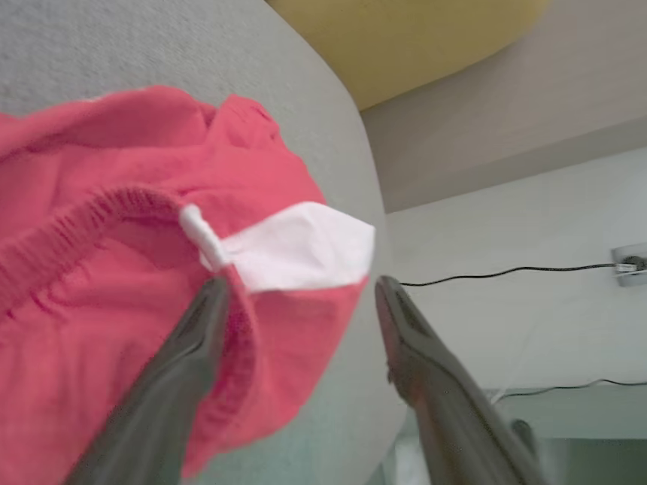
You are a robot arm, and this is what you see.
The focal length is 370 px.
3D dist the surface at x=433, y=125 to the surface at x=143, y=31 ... 62.5 cm
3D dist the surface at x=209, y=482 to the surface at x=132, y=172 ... 16.9 cm
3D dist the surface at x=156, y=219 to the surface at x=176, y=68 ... 14.7 cm
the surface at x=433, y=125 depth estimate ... 74.5 cm
